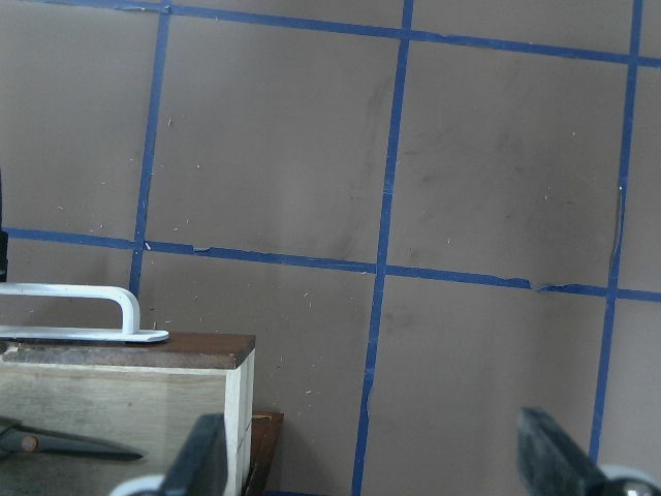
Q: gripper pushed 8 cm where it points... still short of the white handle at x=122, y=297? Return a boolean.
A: true
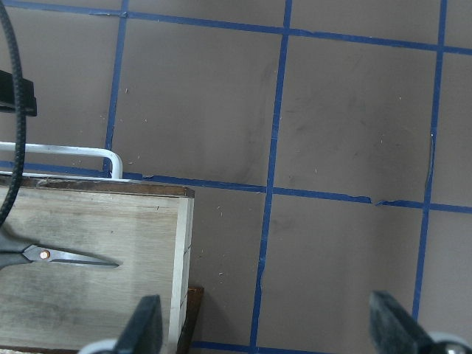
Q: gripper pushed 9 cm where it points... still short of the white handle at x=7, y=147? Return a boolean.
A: true
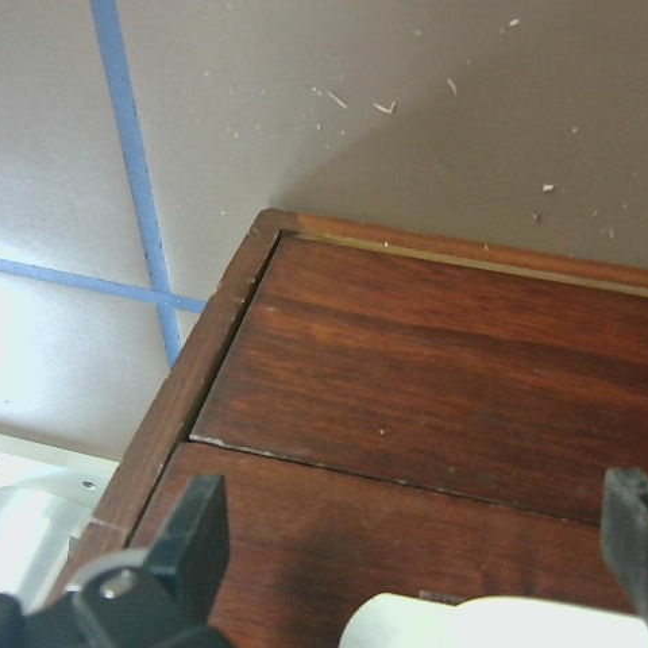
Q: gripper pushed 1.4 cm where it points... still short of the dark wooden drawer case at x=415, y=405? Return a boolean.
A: true
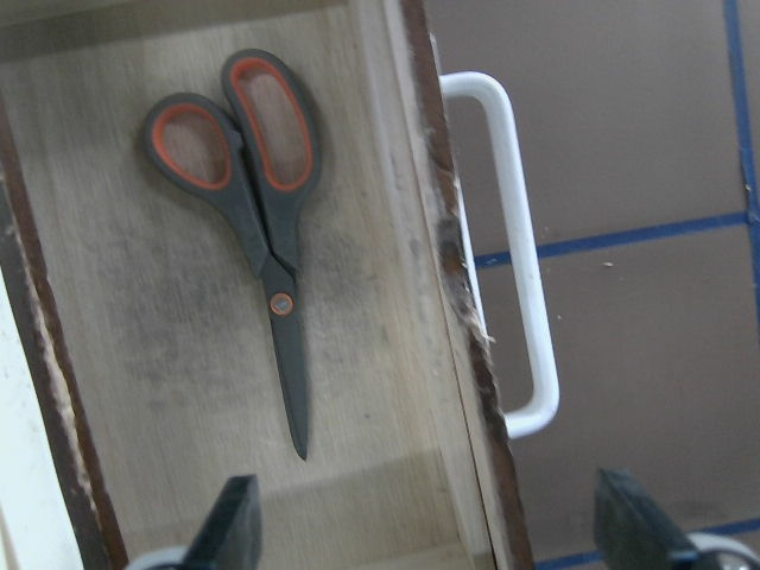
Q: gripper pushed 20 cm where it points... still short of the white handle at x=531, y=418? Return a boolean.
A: false
